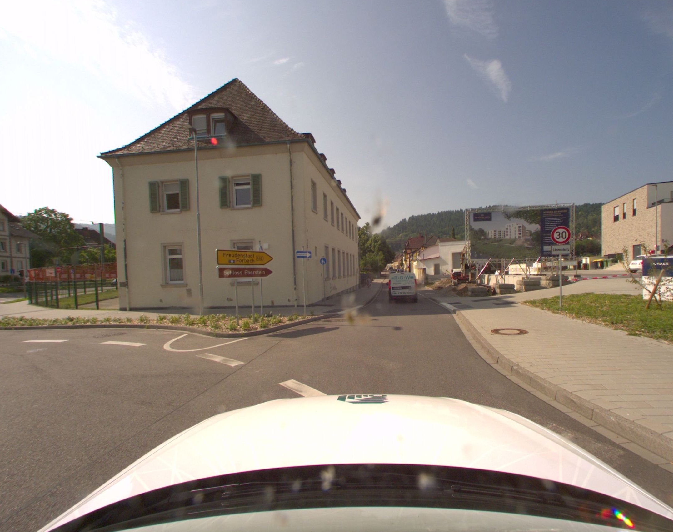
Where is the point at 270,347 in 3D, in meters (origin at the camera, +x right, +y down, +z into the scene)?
(-1.52, 1.87, 7.05)

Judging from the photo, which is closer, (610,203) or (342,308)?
(342,308)

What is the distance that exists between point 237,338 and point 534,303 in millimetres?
10575

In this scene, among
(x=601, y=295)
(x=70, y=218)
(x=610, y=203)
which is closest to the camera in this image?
(x=601, y=295)

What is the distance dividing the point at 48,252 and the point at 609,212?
117m

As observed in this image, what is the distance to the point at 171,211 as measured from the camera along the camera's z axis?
17.7 m

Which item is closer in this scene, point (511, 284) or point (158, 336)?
point (158, 336)

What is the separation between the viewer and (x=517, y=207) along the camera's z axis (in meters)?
18.8

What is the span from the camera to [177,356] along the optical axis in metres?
6.54

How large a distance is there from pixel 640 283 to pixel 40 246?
3874 inches

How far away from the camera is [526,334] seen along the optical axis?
6203 millimetres

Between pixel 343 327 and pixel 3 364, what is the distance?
7457mm

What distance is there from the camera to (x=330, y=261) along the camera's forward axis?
22153 mm

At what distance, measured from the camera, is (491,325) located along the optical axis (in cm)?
724

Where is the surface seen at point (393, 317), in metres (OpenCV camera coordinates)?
(2.11, 1.88, 10.88)

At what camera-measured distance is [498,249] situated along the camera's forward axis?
1908 centimetres

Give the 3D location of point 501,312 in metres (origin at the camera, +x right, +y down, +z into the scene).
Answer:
(5.57, 1.53, 9.78)

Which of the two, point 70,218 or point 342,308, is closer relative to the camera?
point 342,308

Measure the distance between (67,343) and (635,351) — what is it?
40.9ft

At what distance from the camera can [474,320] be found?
8.44 metres

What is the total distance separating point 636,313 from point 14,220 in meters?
86.2

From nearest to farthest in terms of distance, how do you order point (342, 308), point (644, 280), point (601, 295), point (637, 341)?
point (637, 341)
point (644, 280)
point (601, 295)
point (342, 308)

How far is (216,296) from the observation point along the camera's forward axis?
17237mm
